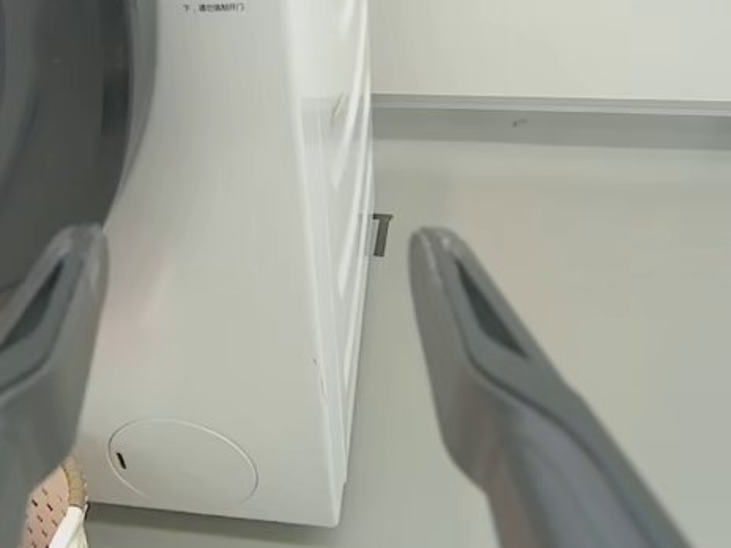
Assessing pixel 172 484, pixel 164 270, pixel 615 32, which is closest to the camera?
pixel 164 270

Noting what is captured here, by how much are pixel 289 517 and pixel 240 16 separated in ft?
1.236

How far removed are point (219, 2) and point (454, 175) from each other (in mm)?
711

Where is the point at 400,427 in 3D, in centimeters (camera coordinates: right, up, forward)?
(2.6, -13.1, 69.2)

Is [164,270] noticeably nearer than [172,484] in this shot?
Yes

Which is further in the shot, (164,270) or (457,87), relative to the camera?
(457,87)

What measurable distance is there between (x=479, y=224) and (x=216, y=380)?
517 millimetres

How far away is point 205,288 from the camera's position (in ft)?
1.421

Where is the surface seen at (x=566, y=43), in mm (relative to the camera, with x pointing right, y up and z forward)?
(228, 272, 947)

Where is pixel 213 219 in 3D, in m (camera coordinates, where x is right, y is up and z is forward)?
(-0.082, 0.030, 0.403)

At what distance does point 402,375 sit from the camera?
738 mm

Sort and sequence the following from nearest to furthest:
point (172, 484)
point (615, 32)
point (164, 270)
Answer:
point (164, 270) < point (172, 484) < point (615, 32)

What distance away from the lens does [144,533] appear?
0.597 m

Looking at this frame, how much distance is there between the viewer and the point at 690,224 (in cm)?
93.2

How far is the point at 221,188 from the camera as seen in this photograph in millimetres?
391

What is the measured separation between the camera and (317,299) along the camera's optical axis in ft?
1.458

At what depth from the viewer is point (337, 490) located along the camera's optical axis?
1.861ft

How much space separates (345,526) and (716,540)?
266mm

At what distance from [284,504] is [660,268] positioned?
0.506 metres

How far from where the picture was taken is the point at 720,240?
90.8cm

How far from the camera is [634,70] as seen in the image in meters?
0.963

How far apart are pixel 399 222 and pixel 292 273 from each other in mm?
523

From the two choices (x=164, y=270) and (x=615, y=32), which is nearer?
(x=164, y=270)
